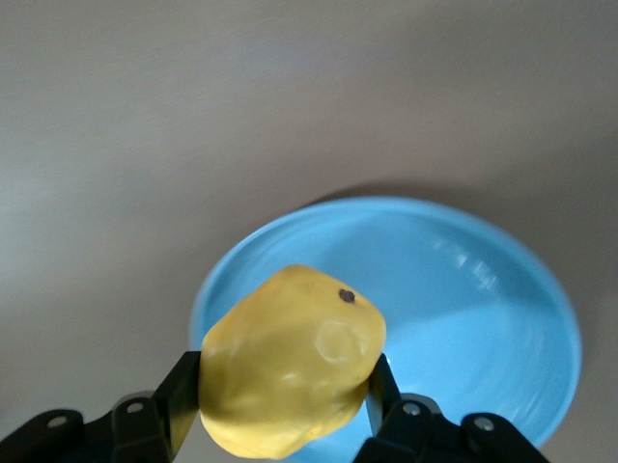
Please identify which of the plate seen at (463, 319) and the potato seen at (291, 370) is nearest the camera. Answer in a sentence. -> Weighing the plate seen at (463, 319) against the potato seen at (291, 370) for camera distance, the nearer is the potato.
